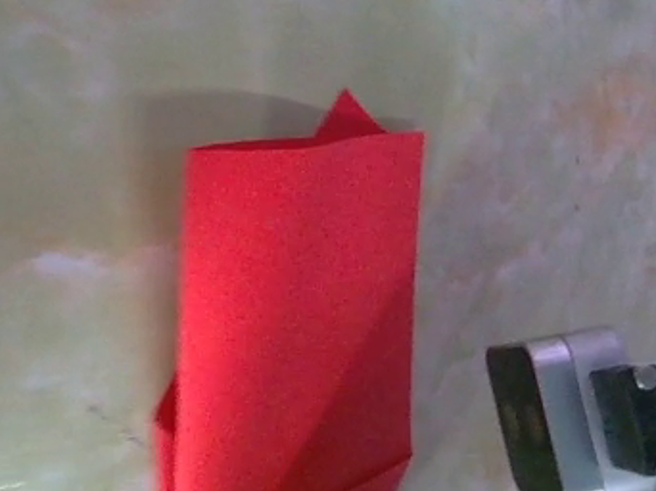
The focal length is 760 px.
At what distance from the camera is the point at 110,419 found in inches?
6.02

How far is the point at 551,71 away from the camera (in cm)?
29.1

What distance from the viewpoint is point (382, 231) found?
8.21 inches

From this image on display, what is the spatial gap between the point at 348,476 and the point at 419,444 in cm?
4.0

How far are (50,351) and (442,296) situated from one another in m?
0.14

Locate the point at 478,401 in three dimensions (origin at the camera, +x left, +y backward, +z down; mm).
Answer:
(-53, -273, 56)

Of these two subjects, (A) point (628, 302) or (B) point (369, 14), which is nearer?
(B) point (369, 14)

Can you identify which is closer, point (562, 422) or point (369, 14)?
point (562, 422)

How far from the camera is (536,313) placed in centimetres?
30.2

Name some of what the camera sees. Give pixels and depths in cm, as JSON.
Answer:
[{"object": "paper", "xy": [296, 321], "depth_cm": 18.8}]

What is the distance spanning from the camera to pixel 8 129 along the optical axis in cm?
13.1

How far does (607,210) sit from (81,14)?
10.54 inches

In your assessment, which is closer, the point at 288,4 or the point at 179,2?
the point at 179,2

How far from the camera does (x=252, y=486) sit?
18.3 cm

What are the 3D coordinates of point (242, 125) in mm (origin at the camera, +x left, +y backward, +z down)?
(20, -175, -28)

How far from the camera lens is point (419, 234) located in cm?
23.4

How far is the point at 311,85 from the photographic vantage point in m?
0.19

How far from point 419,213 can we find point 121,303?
0.10 metres
